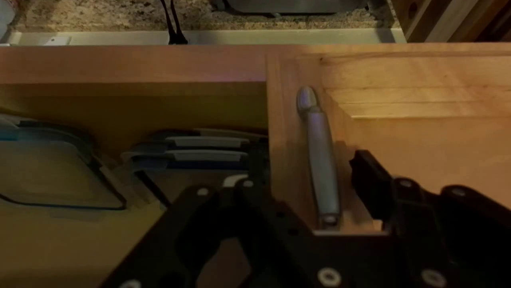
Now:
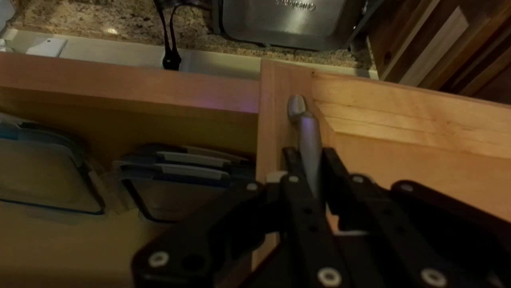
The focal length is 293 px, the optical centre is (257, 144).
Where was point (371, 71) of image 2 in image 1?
[394, 29]
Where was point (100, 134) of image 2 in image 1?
[104, 125]
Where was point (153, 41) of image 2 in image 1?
[156, 26]
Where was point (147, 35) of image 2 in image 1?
[150, 21]
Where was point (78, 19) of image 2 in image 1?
[78, 13]
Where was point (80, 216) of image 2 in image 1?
[104, 213]
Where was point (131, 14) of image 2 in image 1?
[131, 1]
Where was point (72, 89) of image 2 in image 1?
[64, 76]
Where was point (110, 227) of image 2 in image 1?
[135, 221]
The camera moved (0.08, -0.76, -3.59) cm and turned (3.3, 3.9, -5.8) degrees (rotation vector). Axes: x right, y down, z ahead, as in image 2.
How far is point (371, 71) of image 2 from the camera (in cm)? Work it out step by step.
In image 1: (394, 29)
Lens distortion: small
Corrected for the turn = (394, 29) rotated by (-3.3, -3.9, 5.8) degrees = (378, 64)
Parallax in x = 378 − 371 = 7 px, too small to triangulate
Depth ≈ 76.8 cm
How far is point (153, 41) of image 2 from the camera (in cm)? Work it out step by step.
In image 1: (156, 26)
Lens distortion: small
Corrected for the turn = (156, 26) rotated by (-3.3, -3.9, 5.8) degrees = (147, 32)
Parallax in y = 32 − 41 = -9 px, too small to triangulate
Depth ≈ 73.7 cm
